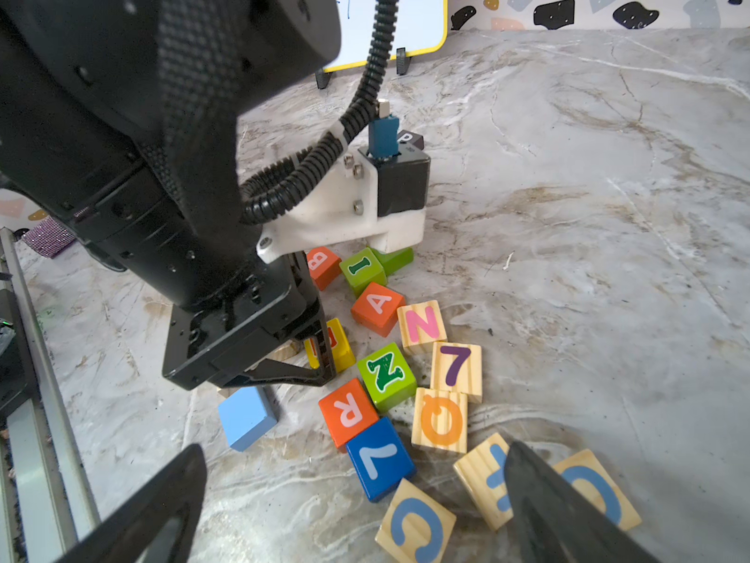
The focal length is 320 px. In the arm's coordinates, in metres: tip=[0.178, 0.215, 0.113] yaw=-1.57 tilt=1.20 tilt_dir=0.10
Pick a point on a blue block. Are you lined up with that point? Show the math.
Blue block: pixel (383, 464)
Going straight down, the gripper lands at: (400, 506)
Gap right in the image ≈ -0.008 m
Gap up in the image ≈ 0.018 m
Image right, in the arm's axes = (cos(yaw), sin(yaw)) = (cos(-1.57), sin(-1.57)) = (0.001, -1.000)
Image up, in the arm's axes = (-sin(yaw), cos(yaw)) = (1.000, 0.001)
Move = gap right * image right + gap up * image up = -0.008 * (0.001, -1.000) + 0.018 * (1.000, 0.001) = (0.018, 0.008) m
New position = tip + move = (0.178, 0.215) + (0.018, 0.008) = (0.196, 0.223) m
Length of the move = sqrt(0.018^2 + 0.008^2) = 0.01970 m
Lined up (within 0.02 m)? 0.01970 < 0.02, so yes
